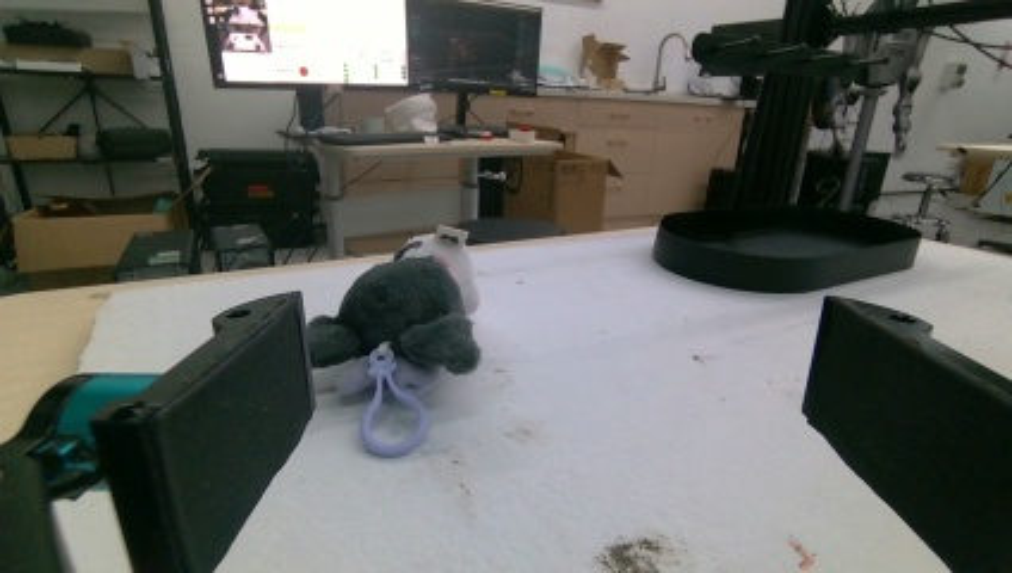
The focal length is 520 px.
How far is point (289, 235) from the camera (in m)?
2.702
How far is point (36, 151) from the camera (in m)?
2.301
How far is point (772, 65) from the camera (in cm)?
48.5
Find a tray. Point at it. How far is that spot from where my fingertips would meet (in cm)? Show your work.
Where the fingertips would meet: pixel (550, 320), depth ≈ 11.4 cm
Tray: pixel (731, 259), depth ≈ 40.7 cm
Forward = object depth - fingertip depth = 40.7 - 11.4 = 29.3 cm
Right of the fingertips ≈ 16.8 cm
Down from the fingertips ≈ -2.9 cm
Straight-line distance = sqrt(forward^2 + right^2 + down^2) = sqrt(29.3^2 + 16.8^2 + (-2.9)^2) = 33.9 cm
